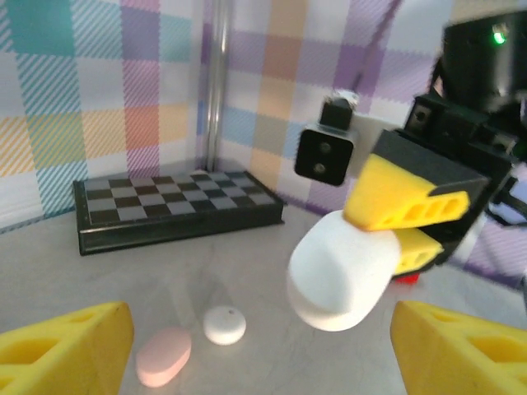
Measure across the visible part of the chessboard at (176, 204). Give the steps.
Real size ≈ 35.1 cm
Edge pixels: (76, 218), (272, 192)
Apparent size = √((272 - 76)² + (218 - 192)²) = 198 px
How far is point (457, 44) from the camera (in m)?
0.223
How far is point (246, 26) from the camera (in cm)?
73.9
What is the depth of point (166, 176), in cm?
66.2
